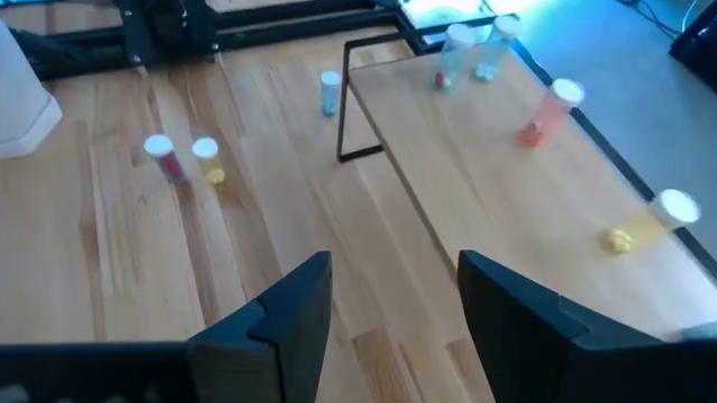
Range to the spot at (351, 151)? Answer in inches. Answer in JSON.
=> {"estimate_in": 19.7}
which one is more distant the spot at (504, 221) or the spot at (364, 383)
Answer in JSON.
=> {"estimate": "spot at (364, 383)"}
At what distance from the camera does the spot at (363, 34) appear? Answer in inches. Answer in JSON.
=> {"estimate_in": 25.0}
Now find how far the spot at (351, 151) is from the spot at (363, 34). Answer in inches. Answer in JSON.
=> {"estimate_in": 10.2}
